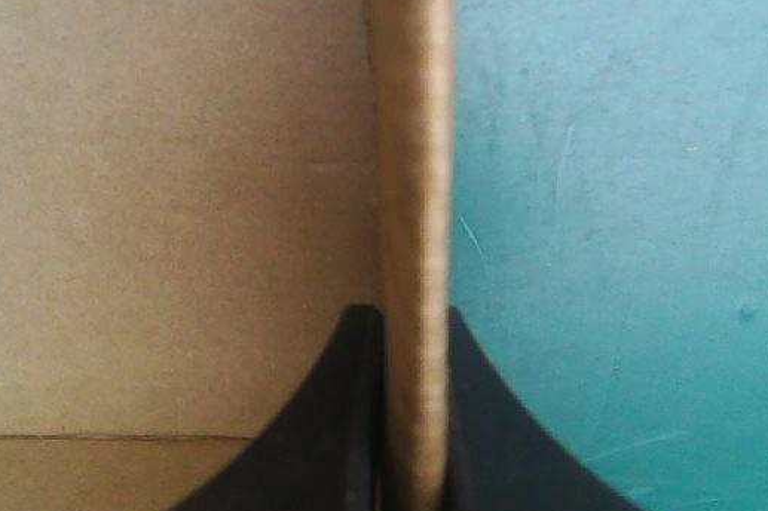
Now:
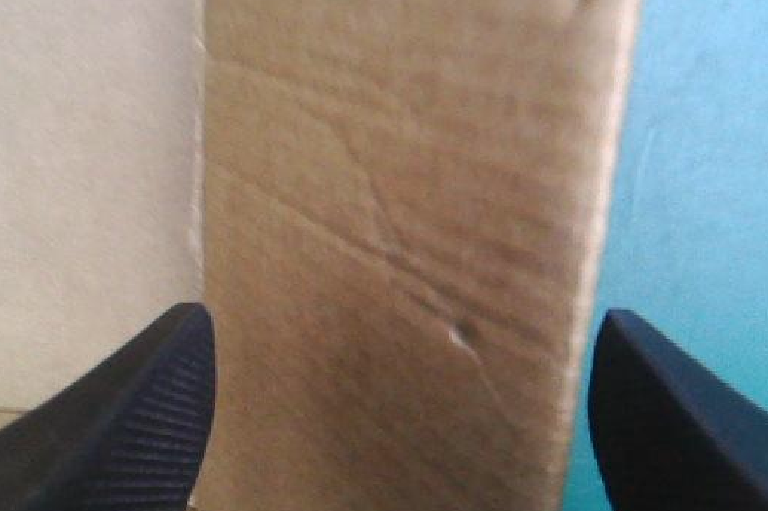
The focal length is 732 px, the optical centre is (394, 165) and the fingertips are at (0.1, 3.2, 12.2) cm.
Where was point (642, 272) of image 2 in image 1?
[569, 268]
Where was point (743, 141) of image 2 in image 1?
[661, 134]
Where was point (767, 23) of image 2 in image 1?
[677, 19]
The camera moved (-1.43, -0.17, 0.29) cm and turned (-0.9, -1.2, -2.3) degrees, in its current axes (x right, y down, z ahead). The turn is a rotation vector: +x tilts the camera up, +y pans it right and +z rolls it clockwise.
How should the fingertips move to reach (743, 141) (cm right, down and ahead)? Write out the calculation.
Match in image 1: (661, 134)
Lens distortion: small
With the camera's turn undone = (661, 134) rotated by (0.9, 1.2, 2.3) degrees = (680, 133)
Disparity in x = 680 - 743 = -63 px
Pixels from centre = 680 - 394 = 286 px
Depth = (focal length × move right - pixels from centre × move ahead) / disparity = (732 × (-1.43) - 286 × 0.29) / (-63) = (-1046.76 - 82.94) / (-63) = -1129.7 / (-63) = 17.9 cm
Right of the camera = (x - centre x) × depth / focal length = (743 - 394) × 17.9 / 732 = 8.5 cm
Down from the camera = (y - centre y) × depth / focal length = (141 - 165) × 17.9 / 732 = -0.6 cm
From the fingertips = (right, down, depth) - fingertips = (8.5, -0.6, 17.9) - (0.1, 3.2, 12.2) = (8.4, -3.8, 5.7) cm
Is that point where the fingertips would close? no
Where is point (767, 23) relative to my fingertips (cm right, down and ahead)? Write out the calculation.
Match in image 1: (677, 19)
Lens distortion: small
With the camera's turn undone = (677, 19) rotated by (0.9, 1.2, 2.3) degrees = (702, 18)
Disparity in x = 702 - 767 = -65 px
Pixels from centre = 702 - 394 = 308 px
Depth = (focal length × move right - pixels from centre × move ahead) / disparity = (732 × (-1.43) - 308 × 0.29) / (-65) = (-1046.76 - 89.32) / (-65) = -1136.08 / (-65) = 17.5 cm
Right of the camera = (x - centre x) × depth / focal length = (767 - 394) × 17.5 / 732 = 8.9 cm
Down from the camera = (y - centre y) × depth / focal length = (23 - 165) × 17.5 / 732 = -3.4 cm
From the fingertips = (right, down, depth) - fingertips = (8.9, -3.4, 17.5) - (0.1, 3.2, 12.2) = (8.8, -6.6, 5.3) cm
Is that point where the fingertips would close? no
